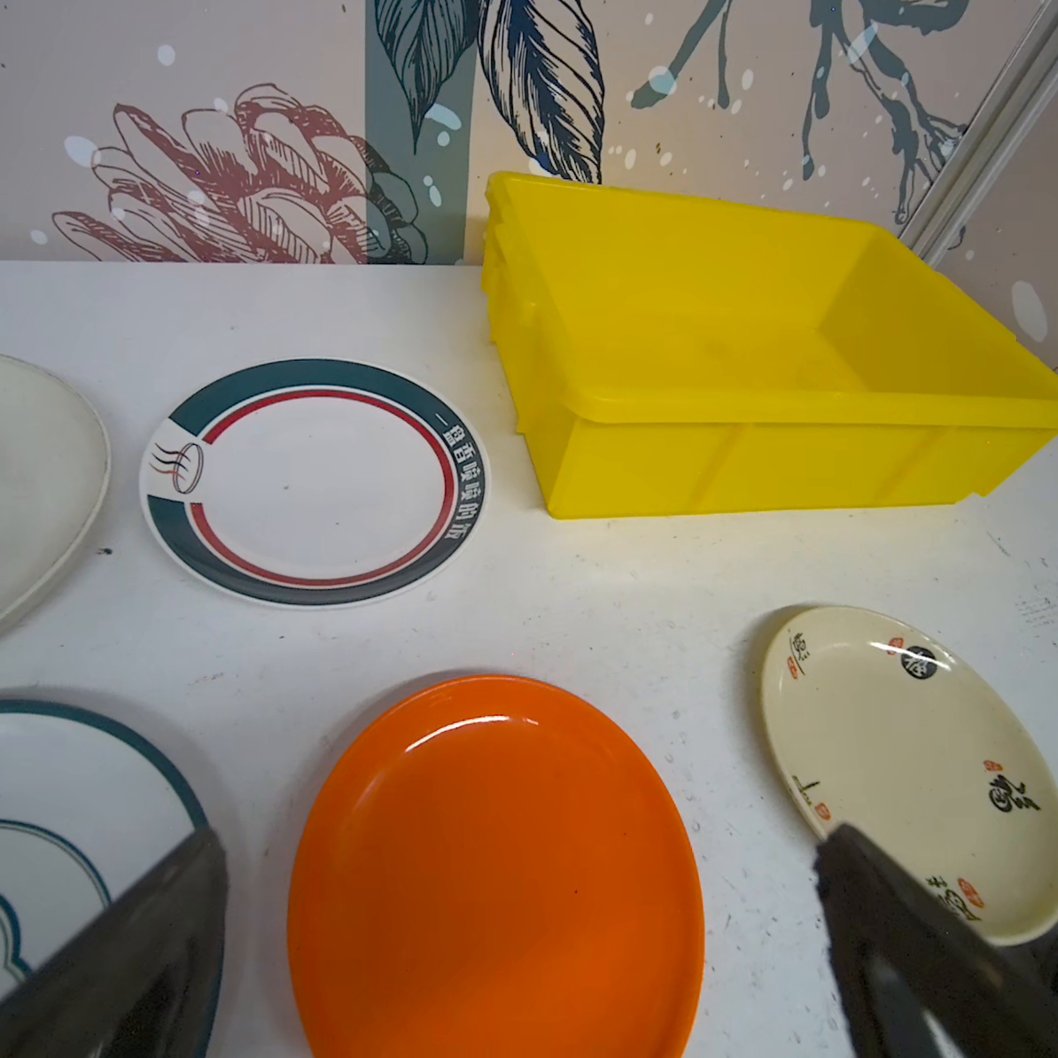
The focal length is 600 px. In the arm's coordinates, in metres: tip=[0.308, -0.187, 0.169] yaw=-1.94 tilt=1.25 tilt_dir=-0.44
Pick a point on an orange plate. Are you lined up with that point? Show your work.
Orange plate: pixel (496, 922)
Going straight down, the gripper lands at: (420, 1012)
Error right in the picture ≈ 0.025 m
Error up in the picture ≈ 0.026 m
Picture right, in the arm's axes = (cos(yaw), sin(yaw)) = (cos(-1.94), sin(-1.94)) = (-0.361, -0.933)
Picture up, in the arm's axes = (-sin(yaw), cos(yaw)) = (0.933, -0.361)
Move = error right * picture right + error up * picture up = 0.025 * (-0.361, -0.933) + 0.026 * (0.933, -0.361) = (0.015, -0.033) m
Goal = tip + move = (0.308, -0.187) + (0.015, -0.033) = (0.323, -0.220) m
Distance to move = sqrt(0.015^2 + (-0.033)^2) = 0.036 m
Lined up (within 0.02 m)? 0.036 >= 0.02, so no
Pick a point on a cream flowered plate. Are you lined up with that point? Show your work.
Cream flowered plate: pixel (904, 753)
Going straight down, the gripper lands at: (420, 1012)
Error right in the picture ≈ 0.237 m
Error up in the picture ≈ 0.101 m
Picture right, in the arm's axes = (cos(yaw), sin(yaw)) = (cos(-1.94), sin(-1.94)) = (-0.361, -0.933)
Picture up, in the arm's axes = (-sin(yaw), cos(yaw)) = (0.933, -0.361)
Move = error right * picture right + error up * picture up = 0.237 * (-0.361, -0.933) + 0.101 * (0.933, -0.361) = (0.009, -0.258) m
Goal = tip + move = (0.308, -0.187) + (0.009, -0.258) = (0.317, -0.445) m
Distance to move = sqrt(0.009^2 + (-0.258)^2) = 0.258 m
Lined up (within 0.02 m)? 0.258 >= 0.02, so no
